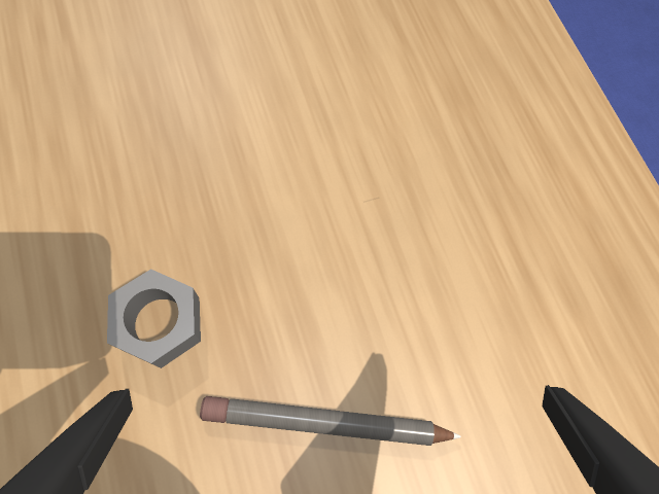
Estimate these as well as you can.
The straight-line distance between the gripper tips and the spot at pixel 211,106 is 17.3 centimetres.
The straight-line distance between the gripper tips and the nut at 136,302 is 11.1 centimetres.
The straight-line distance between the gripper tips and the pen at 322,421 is 7.4 centimetres.
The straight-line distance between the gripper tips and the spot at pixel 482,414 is 10.9 centimetres.
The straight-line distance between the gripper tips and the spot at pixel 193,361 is 9.9 centimetres.
